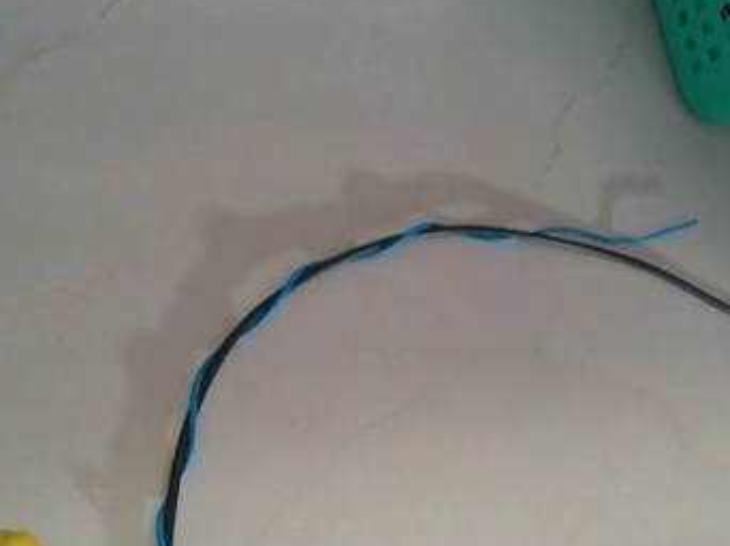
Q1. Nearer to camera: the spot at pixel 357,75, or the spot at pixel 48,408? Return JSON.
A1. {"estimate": "spot at pixel 48,408"}

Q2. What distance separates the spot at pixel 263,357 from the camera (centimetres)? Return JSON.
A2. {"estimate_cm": 26.3}

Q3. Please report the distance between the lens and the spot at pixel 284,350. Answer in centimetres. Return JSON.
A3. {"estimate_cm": 26.5}

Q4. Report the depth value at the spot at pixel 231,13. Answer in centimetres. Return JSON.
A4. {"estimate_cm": 28.4}

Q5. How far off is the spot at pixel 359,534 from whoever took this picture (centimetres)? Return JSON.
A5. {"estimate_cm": 26.1}

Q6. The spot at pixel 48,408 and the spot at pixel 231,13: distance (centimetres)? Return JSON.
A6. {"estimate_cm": 13.9}

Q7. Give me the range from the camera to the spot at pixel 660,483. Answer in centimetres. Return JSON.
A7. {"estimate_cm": 30.1}

